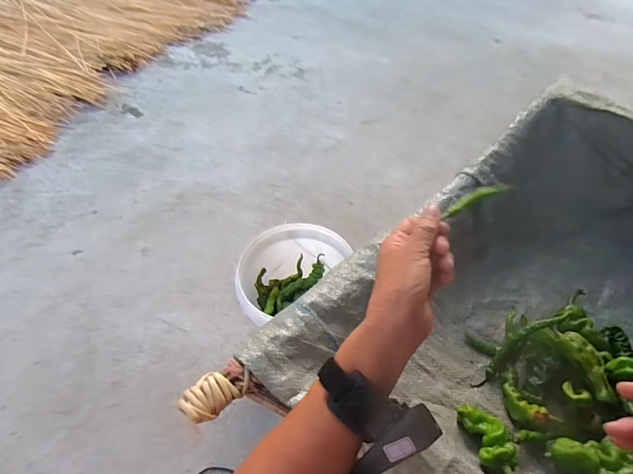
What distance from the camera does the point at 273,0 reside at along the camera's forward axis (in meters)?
2.225

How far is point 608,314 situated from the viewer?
477 mm

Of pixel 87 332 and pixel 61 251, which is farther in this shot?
pixel 61 251

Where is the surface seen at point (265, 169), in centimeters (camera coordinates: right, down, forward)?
(-17.8, -23.5, 131.9)

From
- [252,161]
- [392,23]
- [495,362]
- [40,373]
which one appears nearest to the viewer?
[495,362]

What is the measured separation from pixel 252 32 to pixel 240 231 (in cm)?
131.4

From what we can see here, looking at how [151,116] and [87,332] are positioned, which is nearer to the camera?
[87,332]

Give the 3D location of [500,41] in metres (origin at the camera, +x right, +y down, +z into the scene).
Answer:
(1.030, -1.090, 2.042)

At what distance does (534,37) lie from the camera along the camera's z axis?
2054 millimetres

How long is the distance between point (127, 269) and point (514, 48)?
2159 mm

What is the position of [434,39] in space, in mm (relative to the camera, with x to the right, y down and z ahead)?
(652, -1084, 2031)

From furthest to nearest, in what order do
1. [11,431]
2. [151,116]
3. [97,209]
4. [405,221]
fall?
[151,116] > [97,209] > [11,431] > [405,221]

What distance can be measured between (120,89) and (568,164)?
1.663 meters

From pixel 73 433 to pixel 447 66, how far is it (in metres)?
2.028

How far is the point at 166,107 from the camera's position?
156.7 cm

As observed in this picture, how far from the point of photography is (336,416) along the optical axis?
0.937 ft

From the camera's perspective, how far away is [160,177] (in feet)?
4.238

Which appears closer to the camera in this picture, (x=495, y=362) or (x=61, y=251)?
(x=495, y=362)

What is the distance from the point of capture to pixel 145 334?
91.6 centimetres

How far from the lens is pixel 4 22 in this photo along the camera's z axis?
189.2cm

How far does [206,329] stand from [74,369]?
29.5cm

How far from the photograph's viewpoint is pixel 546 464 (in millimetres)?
374

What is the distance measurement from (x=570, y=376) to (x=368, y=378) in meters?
0.270
